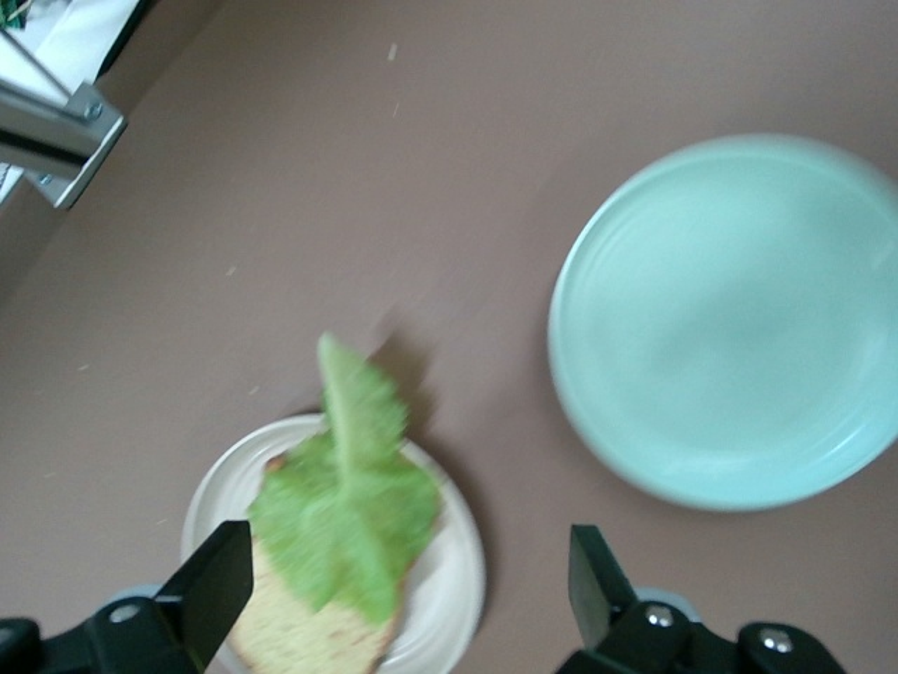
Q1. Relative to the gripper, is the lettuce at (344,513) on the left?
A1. Yes.

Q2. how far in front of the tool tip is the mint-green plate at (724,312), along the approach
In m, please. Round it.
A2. 0.16 meters.

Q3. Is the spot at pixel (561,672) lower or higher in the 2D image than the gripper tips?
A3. Lower.

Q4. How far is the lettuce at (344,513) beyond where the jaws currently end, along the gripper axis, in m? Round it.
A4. 0.15 meters.

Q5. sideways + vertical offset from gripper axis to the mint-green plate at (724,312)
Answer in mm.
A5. Right 170 millimeters, up 58 millimeters.

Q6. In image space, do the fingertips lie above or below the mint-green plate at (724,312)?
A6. Below.

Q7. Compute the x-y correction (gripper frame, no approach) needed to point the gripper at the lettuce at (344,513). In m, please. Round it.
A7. Left 0.05 meters, down 0.06 meters.

